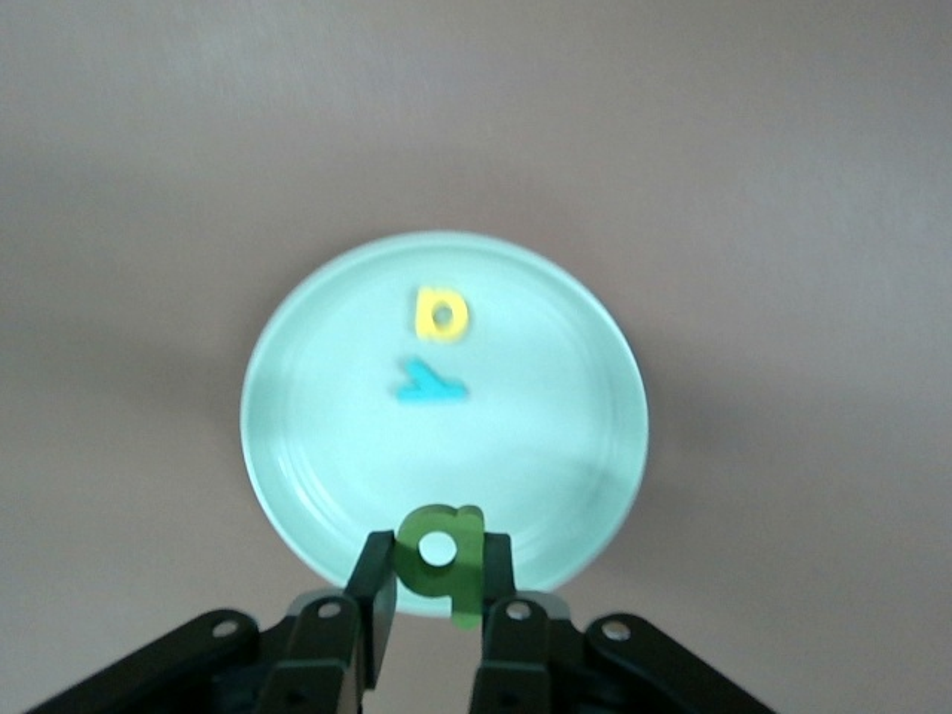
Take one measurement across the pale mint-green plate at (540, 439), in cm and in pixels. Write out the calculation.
Real size ≈ 19.5 cm
Edges: (243, 402), (646, 415)
Size in pixels = √((646 - 243)² + (415 - 402)²) = 403 px
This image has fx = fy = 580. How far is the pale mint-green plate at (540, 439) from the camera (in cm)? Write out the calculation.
Depth = focal length × real size / size in pixels = 580 × 19.5 / 403 = 28.1 cm
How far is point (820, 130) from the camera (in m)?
0.271
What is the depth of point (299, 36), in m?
0.258
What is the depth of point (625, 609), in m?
0.338
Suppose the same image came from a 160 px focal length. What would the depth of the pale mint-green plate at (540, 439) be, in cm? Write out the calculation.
Depth = focal length × real size / size in pixels = 160 × 19.5 / 403 = 7.7 cm
